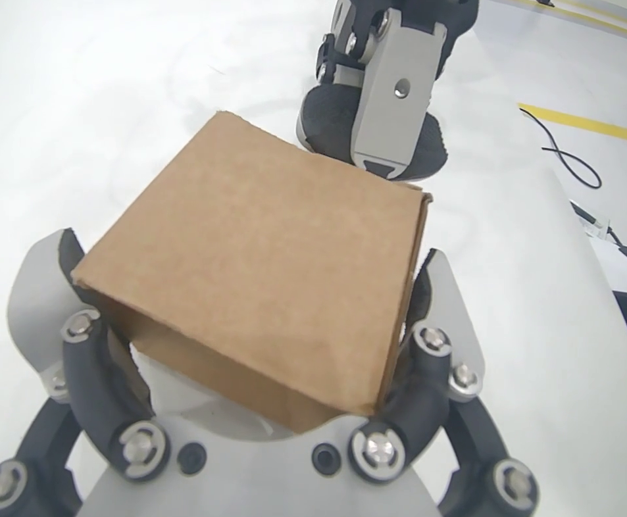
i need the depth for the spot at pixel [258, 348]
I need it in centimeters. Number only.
7.2
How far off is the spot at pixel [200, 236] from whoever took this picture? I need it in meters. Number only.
0.083
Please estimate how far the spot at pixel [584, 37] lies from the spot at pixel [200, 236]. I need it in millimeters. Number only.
3301
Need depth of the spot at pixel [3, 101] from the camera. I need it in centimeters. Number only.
18.6
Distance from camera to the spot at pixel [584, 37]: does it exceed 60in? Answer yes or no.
yes
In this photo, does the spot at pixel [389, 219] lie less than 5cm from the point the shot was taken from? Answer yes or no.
no
